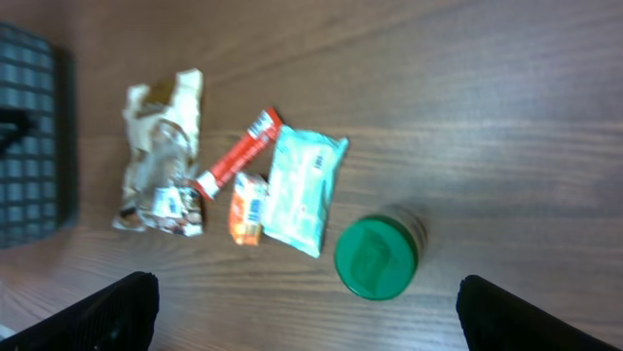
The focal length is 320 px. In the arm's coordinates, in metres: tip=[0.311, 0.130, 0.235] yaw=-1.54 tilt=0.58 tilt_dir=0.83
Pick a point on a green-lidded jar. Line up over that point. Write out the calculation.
Green-lidded jar: pixel (382, 243)
Where the gripper would land: (413, 201)
Offset right in the picture ~ -0.012 m
Offset up in the picture ~ -0.024 m
Picture right, in the arm's axes = (cos(yaw), sin(yaw)) = (cos(-1.54), sin(-1.54)) = (0.031, -1.000)
Picture up, in the arm's axes = (-sin(yaw), cos(yaw)) = (1.000, 0.031)
Move = offset right * picture right + offset up * picture up = -0.012 * (0.031, -1.000) + (-0.024) * (1.000, 0.031) = (-0.024, 0.011) m
Target = tip + move = (0.311, 0.130) + (-0.024, 0.011) = (0.287, 0.141) m
Distance to move = sqrt((-0.024)**2 + 0.011**2) = 0.026 m
Lined up before moving (within 0.02 m)? 0.026 >= 0.02, so no
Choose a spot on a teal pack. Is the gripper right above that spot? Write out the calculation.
Teal pack: pixel (308, 152)
Where the gripper would land: (413, 201)
Offset right in the picture ~ -0.109 m
Offset up in the picture ~ 0.049 m
Picture right, in the arm's axes = (cos(yaw), sin(yaw)) = (cos(-1.54), sin(-1.54)) = (0.031, -1.000)
Picture up, in the arm's axes = (-sin(yaw), cos(yaw)) = (1.000, 0.031)
Move = offset right * picture right + offset up * picture up = -0.109 * (0.031, -1.000) + 0.049 * (1.000, 0.031) = (0.046, 0.111) m
Target = tip + move = (0.311, 0.130) + (0.046, 0.111) = (0.357, 0.241) m
Distance to move = sqrt(0.046**2 + 0.111**2) = 0.120 m
Lined up (within 0.02 m)? 0.120 >= 0.02, so no
